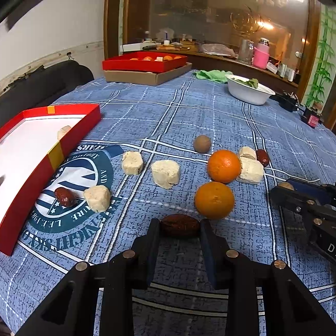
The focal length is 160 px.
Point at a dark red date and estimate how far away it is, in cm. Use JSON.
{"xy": [179, 225], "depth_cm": 11.5}
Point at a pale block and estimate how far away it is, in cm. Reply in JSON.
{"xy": [64, 131], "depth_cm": 17.3}
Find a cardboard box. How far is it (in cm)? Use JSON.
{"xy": [147, 77], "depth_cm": 36.7}
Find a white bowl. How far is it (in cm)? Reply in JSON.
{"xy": [249, 90], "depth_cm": 31.5}
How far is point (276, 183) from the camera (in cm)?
17.1
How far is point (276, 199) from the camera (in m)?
0.134
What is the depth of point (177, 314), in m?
0.082
